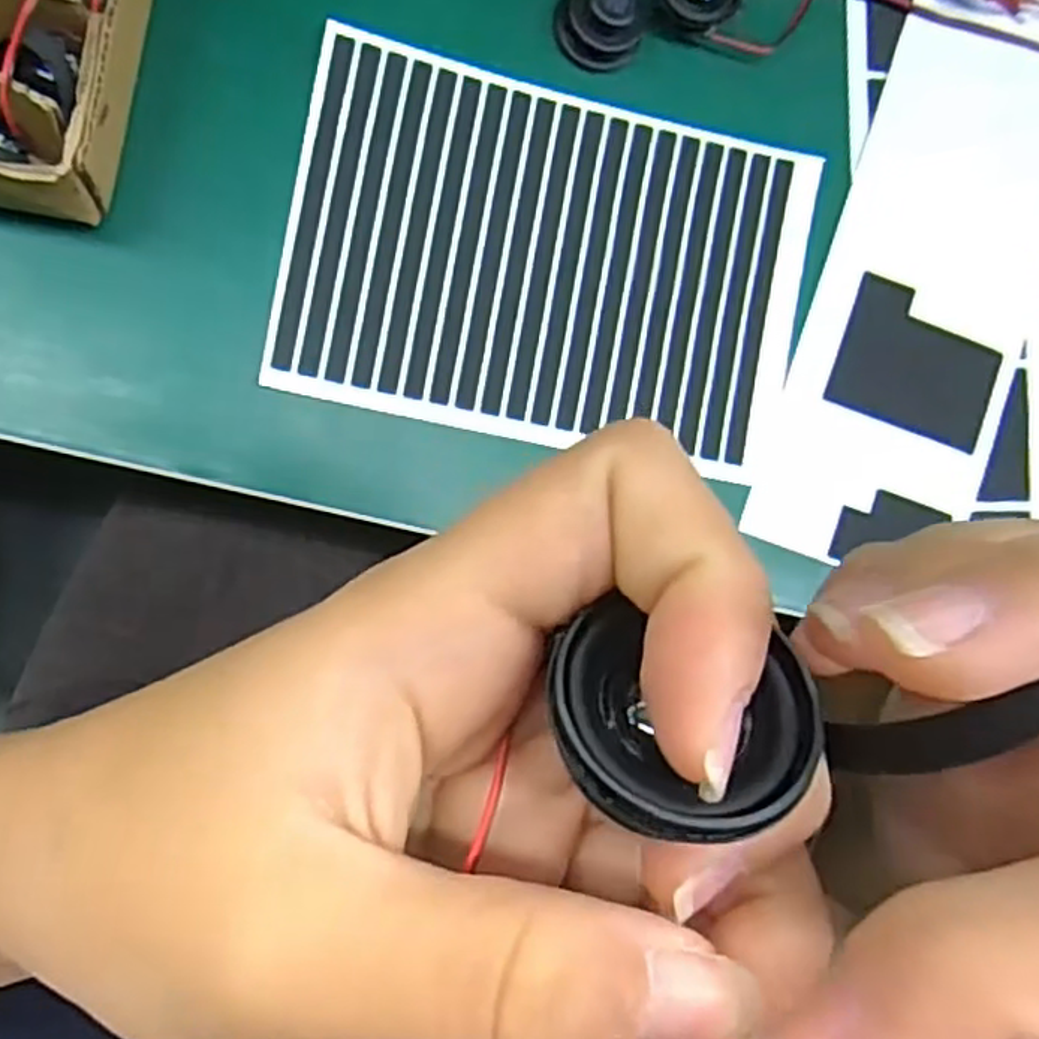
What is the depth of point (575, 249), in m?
0.303
